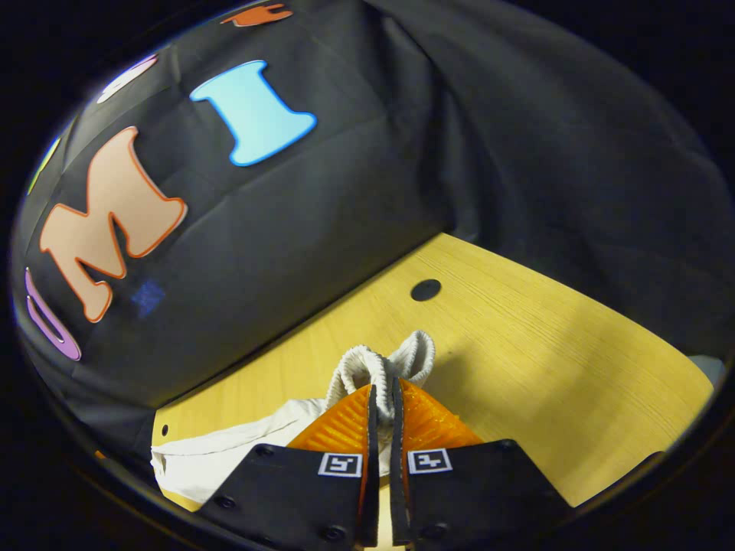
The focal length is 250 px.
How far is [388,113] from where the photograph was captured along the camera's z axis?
395 mm

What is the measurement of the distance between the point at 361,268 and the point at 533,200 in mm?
454

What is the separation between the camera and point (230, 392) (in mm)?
400

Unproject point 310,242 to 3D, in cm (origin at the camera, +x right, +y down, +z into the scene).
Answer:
(-10.1, -6.7, 42.7)

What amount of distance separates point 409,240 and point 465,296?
206mm

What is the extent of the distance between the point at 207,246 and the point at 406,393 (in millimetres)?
411

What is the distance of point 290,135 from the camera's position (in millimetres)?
351

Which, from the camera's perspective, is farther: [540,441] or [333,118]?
[333,118]

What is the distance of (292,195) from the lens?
389 mm

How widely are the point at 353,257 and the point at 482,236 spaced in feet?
1.131

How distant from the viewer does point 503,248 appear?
612 mm

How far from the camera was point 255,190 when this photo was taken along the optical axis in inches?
14.37

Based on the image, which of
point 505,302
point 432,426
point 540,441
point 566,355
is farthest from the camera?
point 505,302

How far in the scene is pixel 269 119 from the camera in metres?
0.329

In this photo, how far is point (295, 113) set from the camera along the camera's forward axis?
1.107 ft

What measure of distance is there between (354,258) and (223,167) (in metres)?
0.317

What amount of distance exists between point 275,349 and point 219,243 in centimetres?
25.9

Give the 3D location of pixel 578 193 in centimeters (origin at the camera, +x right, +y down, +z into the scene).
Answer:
(45.0, -20.8, 35.6)

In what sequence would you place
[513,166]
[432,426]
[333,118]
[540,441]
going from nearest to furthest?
[432,426]
[540,441]
[333,118]
[513,166]

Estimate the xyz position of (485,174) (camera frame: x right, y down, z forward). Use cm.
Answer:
(28.3, -28.2, 50.9)

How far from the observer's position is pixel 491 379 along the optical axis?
222 millimetres

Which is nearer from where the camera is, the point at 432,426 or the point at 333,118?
the point at 432,426

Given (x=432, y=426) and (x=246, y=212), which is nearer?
(x=432, y=426)
